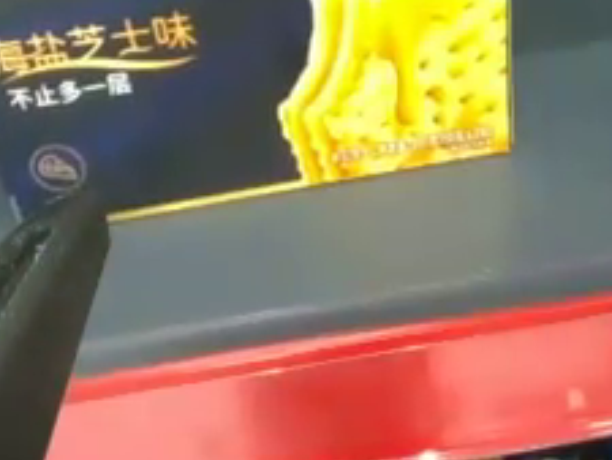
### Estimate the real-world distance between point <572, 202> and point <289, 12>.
97 millimeters

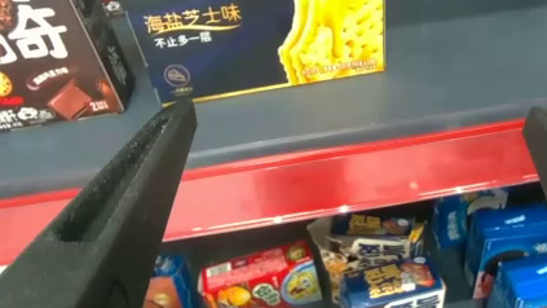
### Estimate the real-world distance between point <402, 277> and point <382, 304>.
37 millimeters

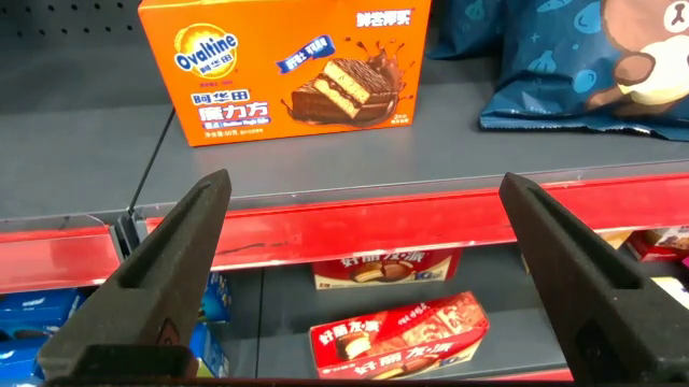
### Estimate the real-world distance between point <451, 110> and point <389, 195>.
129 millimeters

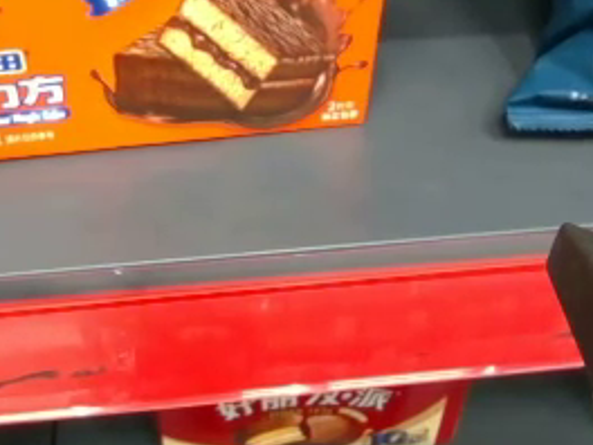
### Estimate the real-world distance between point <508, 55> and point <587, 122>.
76 millimeters

